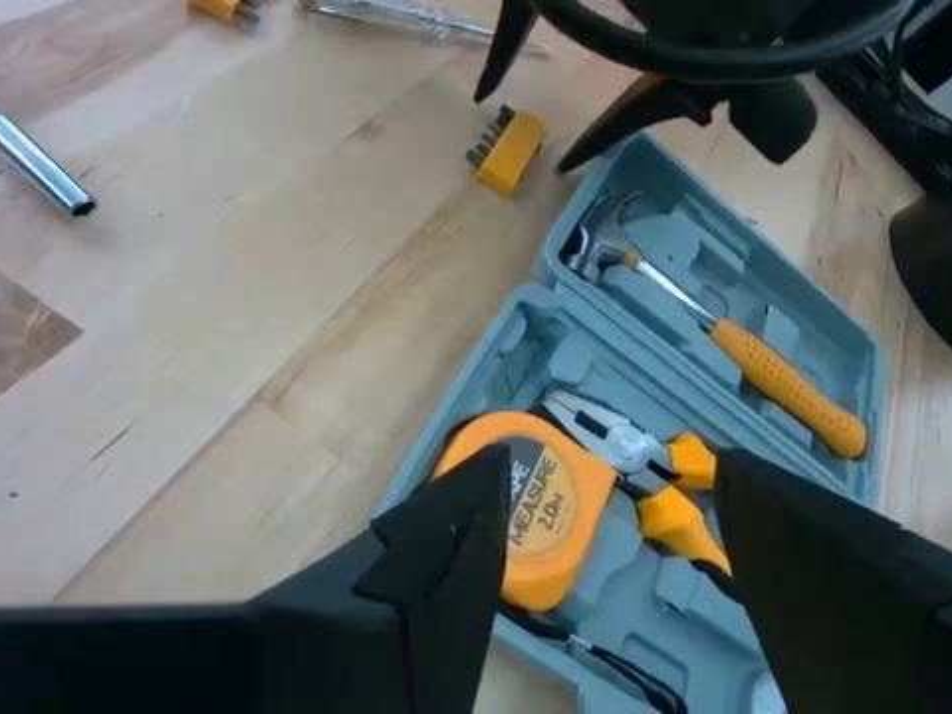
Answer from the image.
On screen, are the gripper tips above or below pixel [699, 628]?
above
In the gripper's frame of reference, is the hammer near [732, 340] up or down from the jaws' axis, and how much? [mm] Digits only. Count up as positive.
-40
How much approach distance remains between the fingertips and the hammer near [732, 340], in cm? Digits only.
19.8
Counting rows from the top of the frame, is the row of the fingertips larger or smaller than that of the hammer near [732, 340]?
larger
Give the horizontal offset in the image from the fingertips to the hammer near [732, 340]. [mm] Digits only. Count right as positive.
69
